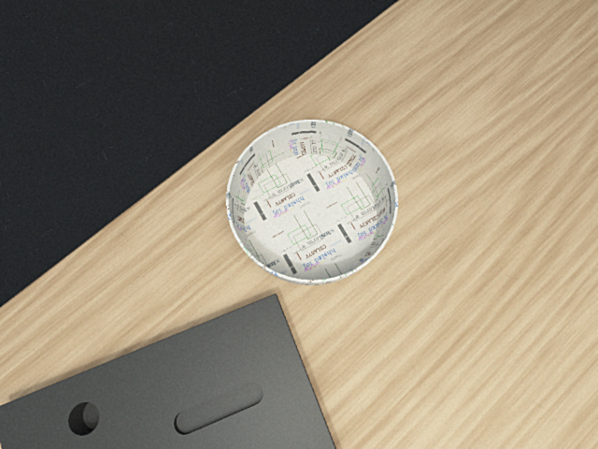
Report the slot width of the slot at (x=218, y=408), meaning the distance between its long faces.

15 millimeters

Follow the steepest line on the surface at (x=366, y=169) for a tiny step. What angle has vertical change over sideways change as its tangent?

81 deg

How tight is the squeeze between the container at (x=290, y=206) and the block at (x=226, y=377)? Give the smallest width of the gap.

11 millimeters

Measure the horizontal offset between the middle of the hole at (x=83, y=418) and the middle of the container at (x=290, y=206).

217 millimeters

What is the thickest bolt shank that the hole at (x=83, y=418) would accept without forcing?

21 millimeters

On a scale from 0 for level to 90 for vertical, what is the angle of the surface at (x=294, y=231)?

0 deg

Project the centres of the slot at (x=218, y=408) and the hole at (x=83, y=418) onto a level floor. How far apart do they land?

92 millimeters

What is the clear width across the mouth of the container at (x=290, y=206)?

119 millimeters

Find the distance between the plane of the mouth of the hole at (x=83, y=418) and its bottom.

20 millimeters

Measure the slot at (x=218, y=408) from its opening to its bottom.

6 millimeters

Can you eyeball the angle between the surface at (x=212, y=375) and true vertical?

90 deg

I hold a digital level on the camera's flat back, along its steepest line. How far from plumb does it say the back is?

75 deg

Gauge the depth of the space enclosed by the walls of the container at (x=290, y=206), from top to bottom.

47 millimeters

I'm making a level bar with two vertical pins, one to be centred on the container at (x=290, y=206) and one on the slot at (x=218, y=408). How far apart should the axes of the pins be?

157 millimeters

